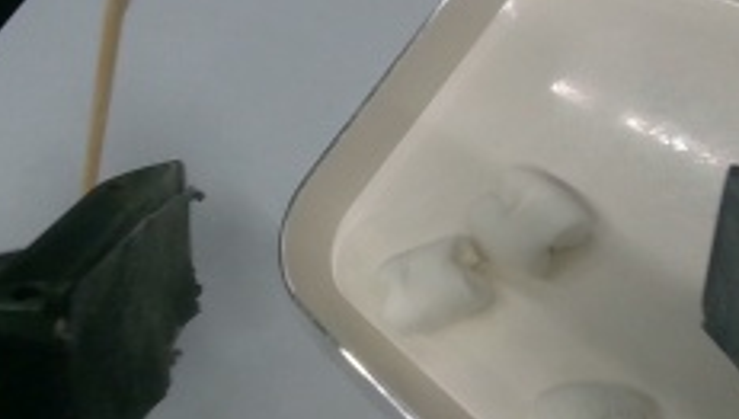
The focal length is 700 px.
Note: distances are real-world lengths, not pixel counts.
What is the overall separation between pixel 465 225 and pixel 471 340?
33 mm

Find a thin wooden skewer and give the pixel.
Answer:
(116, 11)

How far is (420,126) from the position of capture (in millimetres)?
226

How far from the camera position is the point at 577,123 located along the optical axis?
0.197 m

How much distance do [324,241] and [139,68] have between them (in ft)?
0.515

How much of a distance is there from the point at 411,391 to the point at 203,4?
0.214m

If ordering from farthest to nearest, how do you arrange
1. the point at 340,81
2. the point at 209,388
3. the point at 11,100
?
1. the point at 11,100
2. the point at 340,81
3. the point at 209,388

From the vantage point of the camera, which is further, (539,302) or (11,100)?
(11,100)

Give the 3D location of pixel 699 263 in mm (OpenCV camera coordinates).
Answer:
(80, 13, 168)

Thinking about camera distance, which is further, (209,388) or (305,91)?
(305,91)

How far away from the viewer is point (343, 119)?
246 millimetres

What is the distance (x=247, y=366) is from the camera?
0.227 m

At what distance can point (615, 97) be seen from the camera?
19.4 cm

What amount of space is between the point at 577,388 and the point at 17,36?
37.5 centimetres

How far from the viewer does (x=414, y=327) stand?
19.0cm

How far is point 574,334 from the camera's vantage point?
0.176m

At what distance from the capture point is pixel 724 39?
18.4 cm

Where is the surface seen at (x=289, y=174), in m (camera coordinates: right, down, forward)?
(-0.028, -0.013, 0.249)
